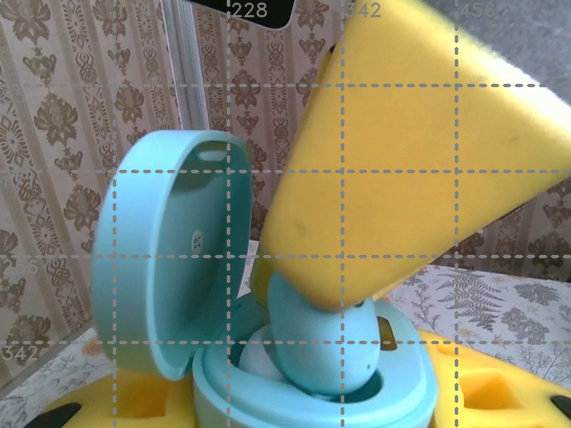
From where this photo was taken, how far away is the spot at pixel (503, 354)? Roughly 49.5 centimeters.
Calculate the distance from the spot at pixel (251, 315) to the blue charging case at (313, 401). Looks like 2.7 centimeters.
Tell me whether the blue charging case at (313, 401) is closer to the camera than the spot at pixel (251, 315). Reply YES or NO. YES.
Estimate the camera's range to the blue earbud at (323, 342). The blue earbud at (323, 342) sits about 5.5 centimeters away.
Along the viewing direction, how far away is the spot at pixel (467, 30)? About 4.2 centimeters.
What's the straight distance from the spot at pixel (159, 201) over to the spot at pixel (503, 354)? They're about 56.3 centimeters apart.
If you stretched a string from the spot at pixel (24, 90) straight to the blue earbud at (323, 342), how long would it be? Approximately 61.0 centimeters.
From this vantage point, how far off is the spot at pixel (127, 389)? I'd say 6.9 centimeters.
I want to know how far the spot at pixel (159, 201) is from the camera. Depth: 5.0 centimeters.
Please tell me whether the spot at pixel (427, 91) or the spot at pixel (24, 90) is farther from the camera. The spot at pixel (24, 90) is farther.
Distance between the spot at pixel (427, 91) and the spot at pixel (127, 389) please Estimated: 6.6 centimeters.
